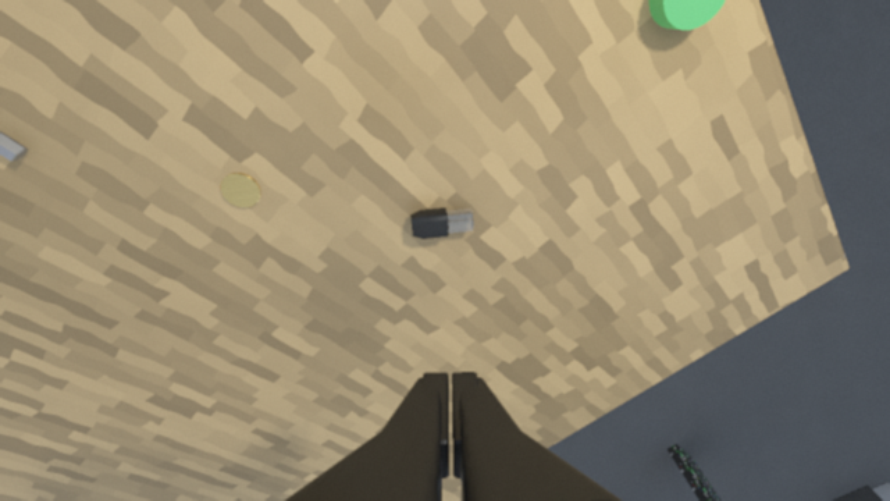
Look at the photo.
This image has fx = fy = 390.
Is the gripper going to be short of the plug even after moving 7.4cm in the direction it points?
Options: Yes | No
Yes
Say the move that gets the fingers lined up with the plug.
left by 0.5cm / up by 0.6cm
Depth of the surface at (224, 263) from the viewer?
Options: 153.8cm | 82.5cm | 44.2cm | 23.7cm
23.7cm
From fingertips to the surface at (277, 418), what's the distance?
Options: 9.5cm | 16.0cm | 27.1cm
27.1cm
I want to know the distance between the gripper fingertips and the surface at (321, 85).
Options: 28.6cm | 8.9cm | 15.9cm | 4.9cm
15.9cm
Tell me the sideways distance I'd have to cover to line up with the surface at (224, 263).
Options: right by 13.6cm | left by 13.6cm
left by 13.6cm
